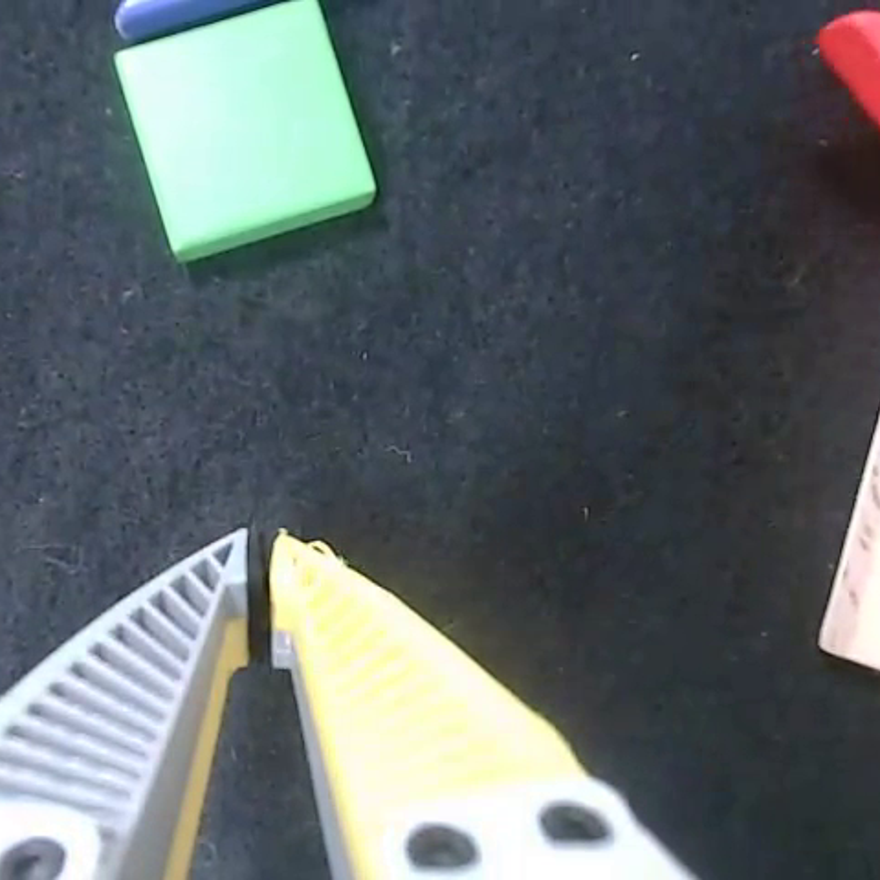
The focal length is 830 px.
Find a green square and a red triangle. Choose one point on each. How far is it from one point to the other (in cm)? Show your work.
Green square: pixel (242, 127), depth ≈ 15.0 cm
Red triangle: pixel (869, 76), depth ≈ 14.6 cm
Difference in the image plane ≈ 11.1 cm
Depth difference = 15.0 - 14.6 = 0.4 cm
Straight-line distance = sqrt(difference in the image plane^2 + depth difference^2) = sqrt(11.1^2 + 0.4^2) = 11.1 cm
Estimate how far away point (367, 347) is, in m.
0.16
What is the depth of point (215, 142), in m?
0.15
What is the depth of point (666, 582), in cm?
15.3
